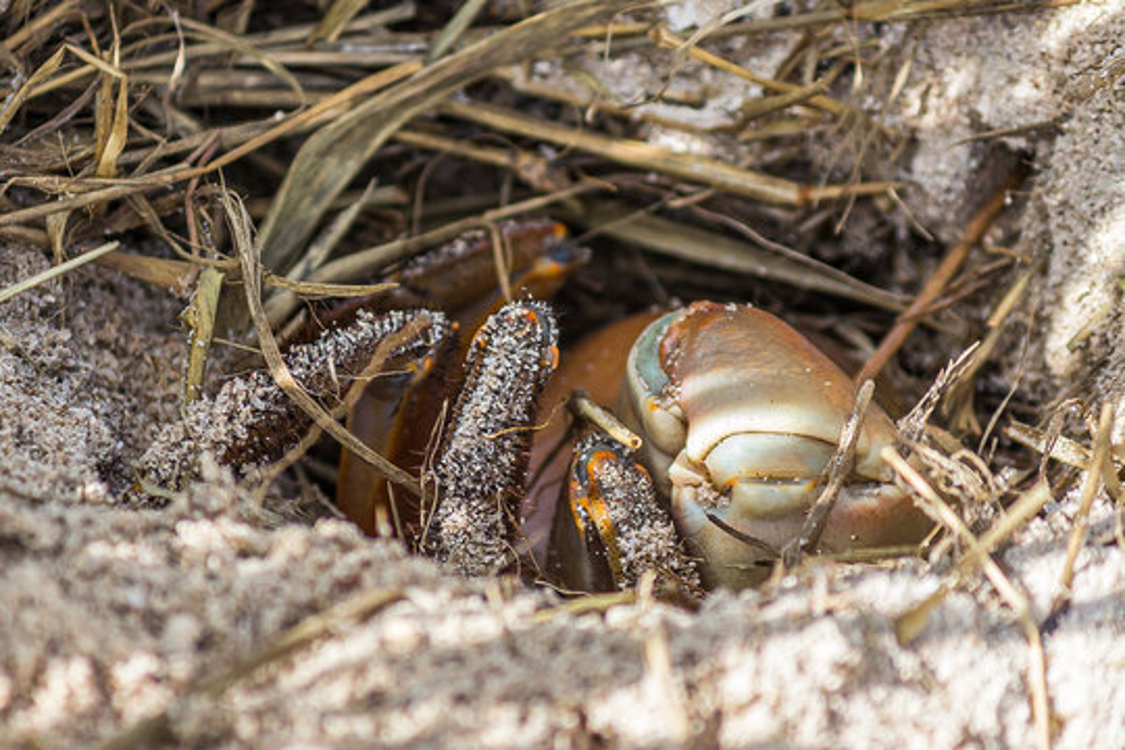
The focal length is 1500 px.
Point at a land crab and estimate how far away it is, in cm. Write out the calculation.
Position in the image: (492, 434)
Endpoints: (198, 403), (886, 471)
Size in the image = √((886 - 198)² + (471 - 403)²) = 691 px
Actual size ≈ 12.0 cm
Depth = focal length × actual size / size in the image = 1500 × 12.0 / 691 = 26.0 cm
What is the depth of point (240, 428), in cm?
25.8
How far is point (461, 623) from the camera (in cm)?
20.9
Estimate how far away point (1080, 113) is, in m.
0.285
